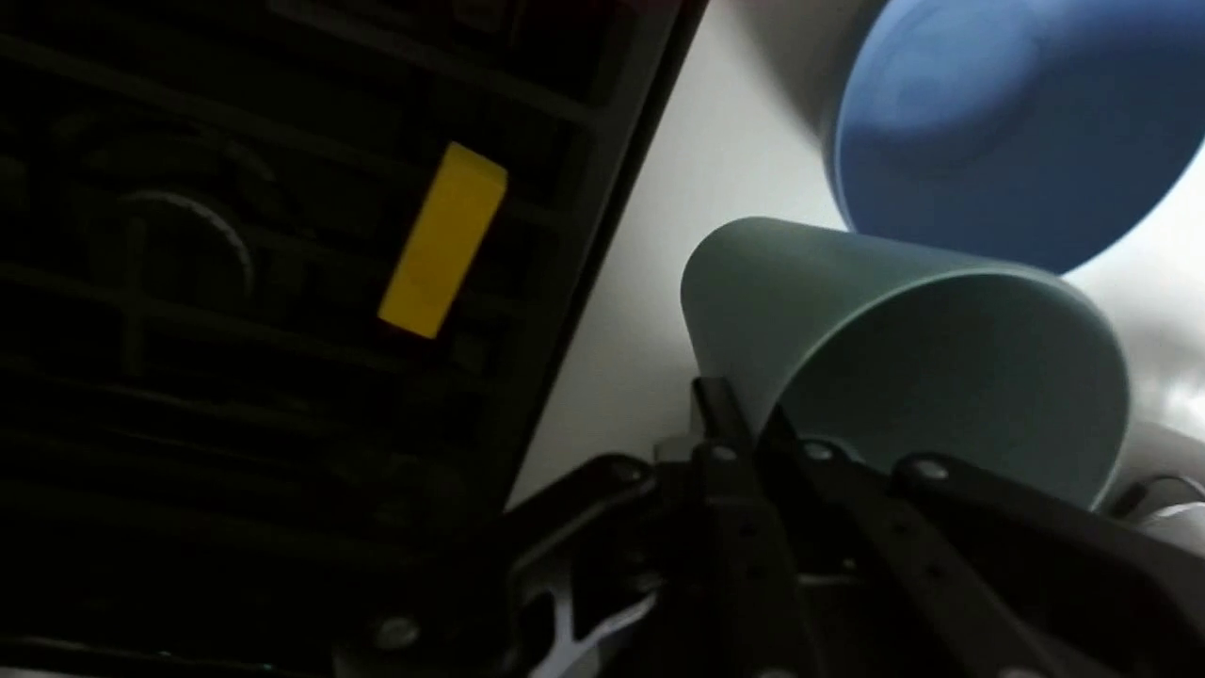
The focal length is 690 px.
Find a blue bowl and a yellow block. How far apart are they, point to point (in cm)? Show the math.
Blue bowl: pixel (1019, 128), depth ≈ 34.9 cm
Yellow block: pixel (466, 191), depth ≈ 28.2 cm
Difference in the image plane ≈ 26.9 cm
Depth difference = 34.9 - 28.2 = 6.7 cm
Total distance = sqrt(difference in the image plane^2 + depth difference^2) = sqrt(26.9^2 + 6.7^2) = 27.7 cm
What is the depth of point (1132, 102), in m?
0.312
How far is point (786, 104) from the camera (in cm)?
34.0
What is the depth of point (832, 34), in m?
0.325
